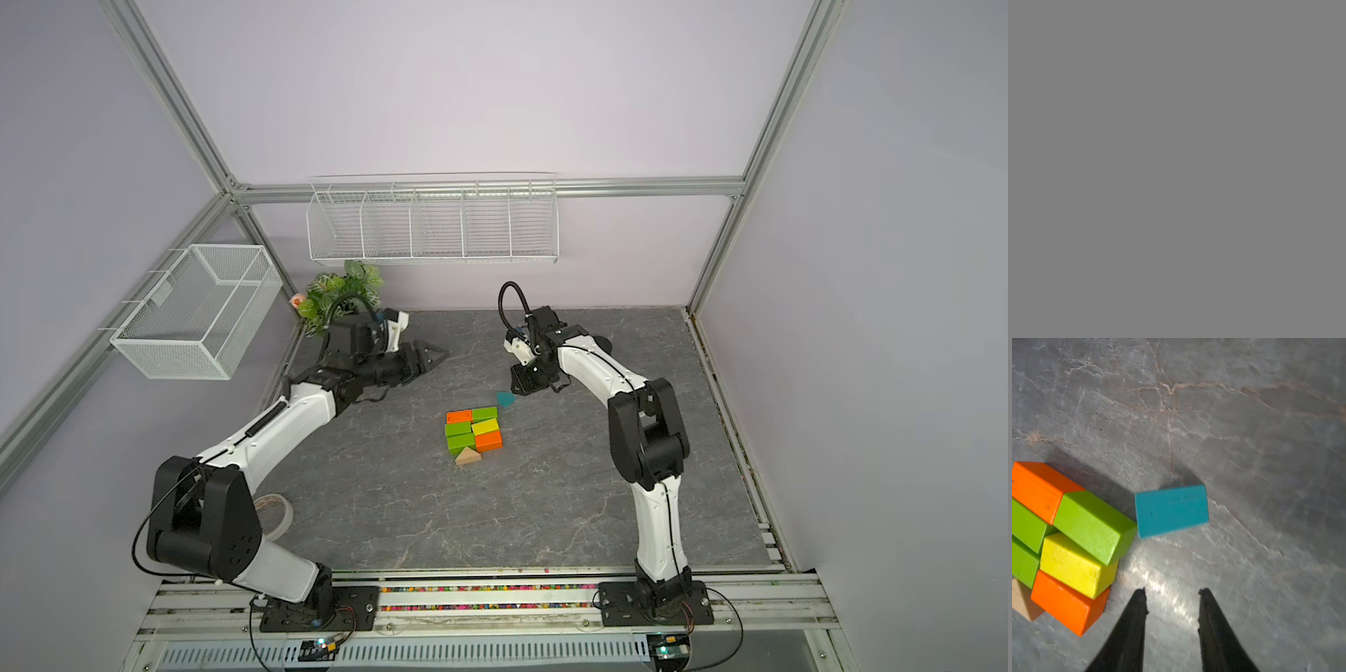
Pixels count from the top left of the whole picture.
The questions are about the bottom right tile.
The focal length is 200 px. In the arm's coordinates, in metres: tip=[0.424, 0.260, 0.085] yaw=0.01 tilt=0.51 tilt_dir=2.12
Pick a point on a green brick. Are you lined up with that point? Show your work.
Green brick: pixel (1096, 528)
Where the gripper would land: (1195, 551)
Gap right in the picture: about -0.073 m
Gap up in the picture: about 0.020 m
Picture right, in the arm's axes = (cos(yaw), sin(yaw)) = (cos(0.01), sin(0.01)) = (1.000, 0.010)
Picture up, in the arm's axes = (-sin(yaw), cos(yaw)) = (-0.010, 1.000)
Move = gap right * picture right + gap up * picture up = -0.073 * (1.000, 0.010) + 0.020 * (-0.010, 1.000) = (-0.073, 0.019) m
New position = tip + move = (0.424, 0.260) + (-0.073, 0.019) = (0.351, 0.279) m
Distance to move = sqrt((-0.073)^2 + 0.019^2) = 0.075 m
Lined up (within 0.02 m)? 0.075 >= 0.02, so no
